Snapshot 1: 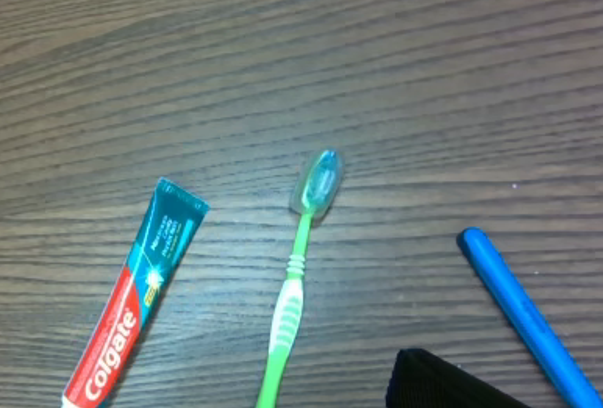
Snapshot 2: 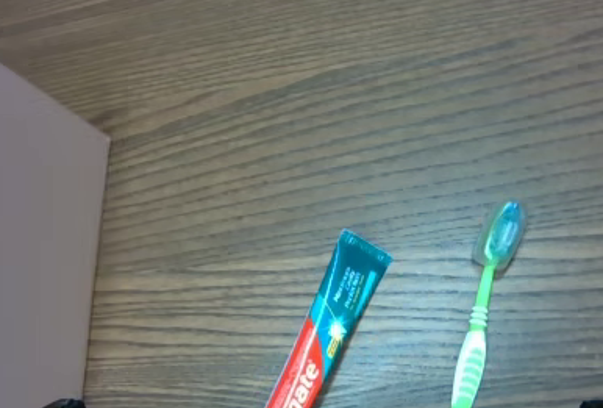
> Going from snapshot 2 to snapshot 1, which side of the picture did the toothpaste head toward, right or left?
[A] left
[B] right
A
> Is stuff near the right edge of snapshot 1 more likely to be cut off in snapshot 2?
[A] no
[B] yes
B
